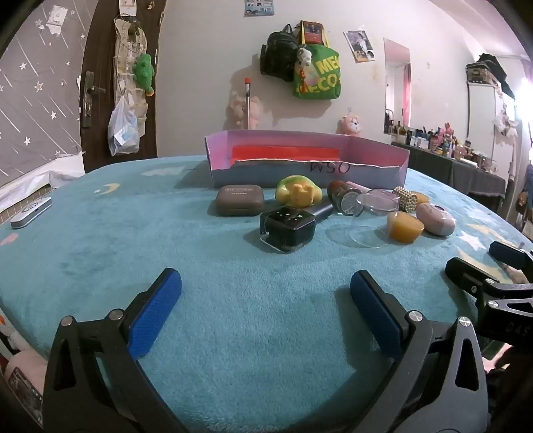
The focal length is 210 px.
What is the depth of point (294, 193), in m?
0.188
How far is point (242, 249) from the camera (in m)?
0.147
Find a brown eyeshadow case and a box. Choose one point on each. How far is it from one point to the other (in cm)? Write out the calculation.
Brown eyeshadow case: pixel (236, 200), depth ≈ 19.3 cm
Box: pixel (265, 170), depth ≈ 25.4 cm
Offset across the image ≈ 5.0 cm
Depth offset = 25.4 − 19.3 = 6.1 cm
Distance = √(offset across the image² + depth offset²) = √(5.0² + 6.1²) = 7.9 cm
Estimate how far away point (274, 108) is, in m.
1.286
